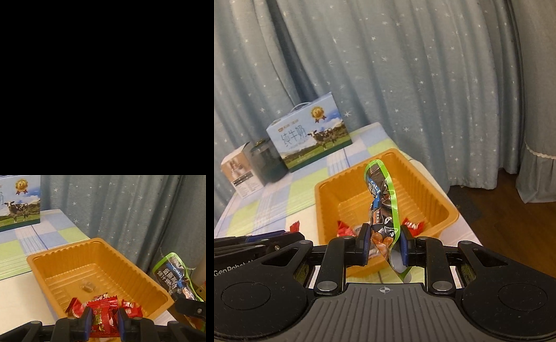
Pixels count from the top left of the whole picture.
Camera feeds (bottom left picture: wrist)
front-most of the red packet at pixel (103, 319), pixel (75, 230) = The red packet at pixel (103, 319)
straight-line distance pixel (157, 215) to pixel (203, 280) = 78.1 cm
distance from camera to pixel (113, 241) = 132.6 cm
